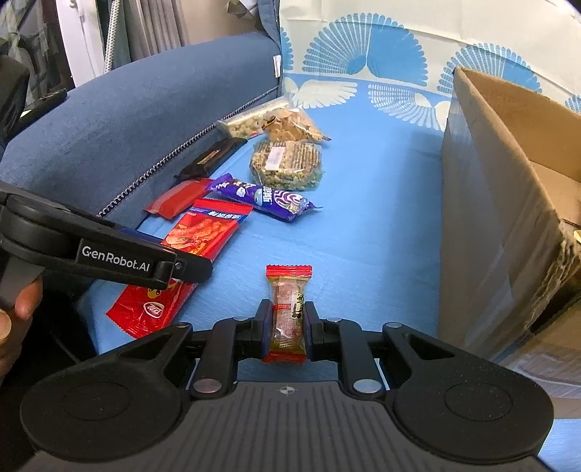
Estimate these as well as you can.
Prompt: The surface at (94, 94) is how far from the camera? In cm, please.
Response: 20.9

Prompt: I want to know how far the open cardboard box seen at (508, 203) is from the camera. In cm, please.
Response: 8.4

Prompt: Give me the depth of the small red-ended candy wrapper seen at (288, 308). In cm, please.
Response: 14.1

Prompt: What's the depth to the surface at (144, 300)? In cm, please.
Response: 17.3

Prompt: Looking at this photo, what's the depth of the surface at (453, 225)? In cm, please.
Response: 18.4

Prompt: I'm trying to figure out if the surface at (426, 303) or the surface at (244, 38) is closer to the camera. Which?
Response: surface at (426, 303)

